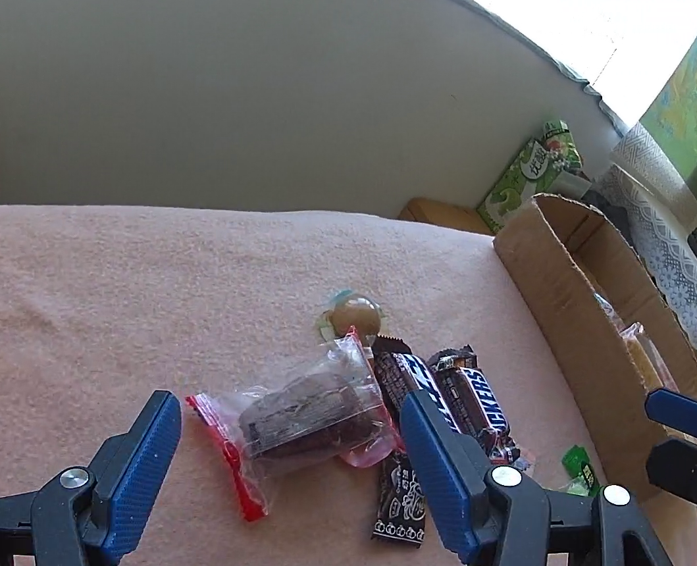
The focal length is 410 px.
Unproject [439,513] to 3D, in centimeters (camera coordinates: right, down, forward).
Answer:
(2.3, 5.3, 8.2)

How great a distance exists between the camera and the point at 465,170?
86.7 cm

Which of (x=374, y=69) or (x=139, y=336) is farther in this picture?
(x=374, y=69)

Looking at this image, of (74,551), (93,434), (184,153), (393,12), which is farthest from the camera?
(184,153)

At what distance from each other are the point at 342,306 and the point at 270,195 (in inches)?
22.16

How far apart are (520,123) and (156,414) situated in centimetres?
91.7

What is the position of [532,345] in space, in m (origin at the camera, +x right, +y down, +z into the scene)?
(0.141, 0.046, 0.282)

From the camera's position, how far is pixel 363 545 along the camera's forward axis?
14.3 centimetres

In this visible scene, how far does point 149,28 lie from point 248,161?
28.7cm

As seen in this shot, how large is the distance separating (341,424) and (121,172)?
1.956ft

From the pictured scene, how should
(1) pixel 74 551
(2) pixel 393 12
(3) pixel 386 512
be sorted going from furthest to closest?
(2) pixel 393 12 > (3) pixel 386 512 > (1) pixel 74 551

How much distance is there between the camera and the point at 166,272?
0.185m

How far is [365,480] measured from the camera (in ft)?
0.536

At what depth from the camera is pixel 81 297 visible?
0.154m

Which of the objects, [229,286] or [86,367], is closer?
[86,367]

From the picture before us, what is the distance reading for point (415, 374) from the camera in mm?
188

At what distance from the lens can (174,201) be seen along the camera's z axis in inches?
25.55

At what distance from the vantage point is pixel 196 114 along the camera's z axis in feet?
1.764

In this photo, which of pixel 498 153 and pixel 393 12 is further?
pixel 498 153

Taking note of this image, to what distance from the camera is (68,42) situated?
1.185 ft

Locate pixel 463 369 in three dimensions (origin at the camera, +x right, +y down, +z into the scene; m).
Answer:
(0.062, 0.046, 0.208)

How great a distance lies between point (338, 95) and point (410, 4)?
19.6 centimetres

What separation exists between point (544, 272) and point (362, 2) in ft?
1.511
